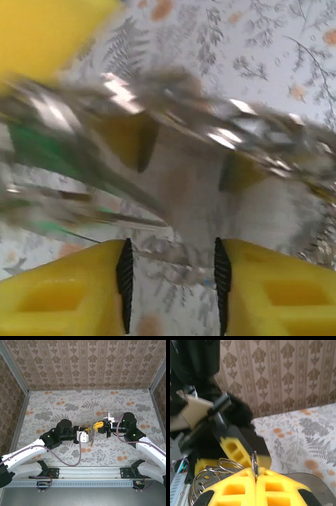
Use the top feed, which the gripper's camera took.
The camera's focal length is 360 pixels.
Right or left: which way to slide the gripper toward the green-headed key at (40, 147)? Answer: left
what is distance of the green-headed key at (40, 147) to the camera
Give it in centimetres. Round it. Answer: 7
